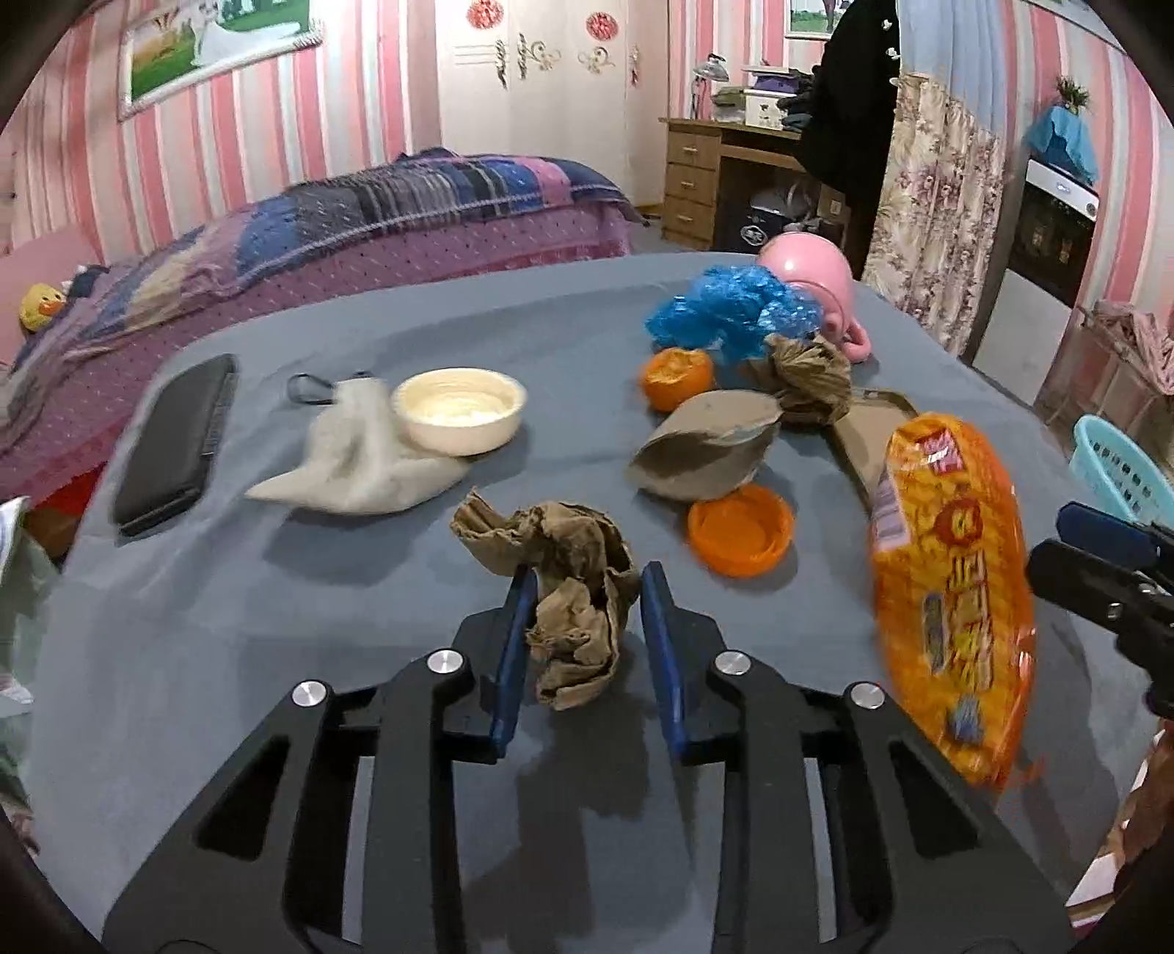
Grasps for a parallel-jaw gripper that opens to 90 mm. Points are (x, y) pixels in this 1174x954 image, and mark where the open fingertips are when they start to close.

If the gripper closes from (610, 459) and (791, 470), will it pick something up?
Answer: Yes

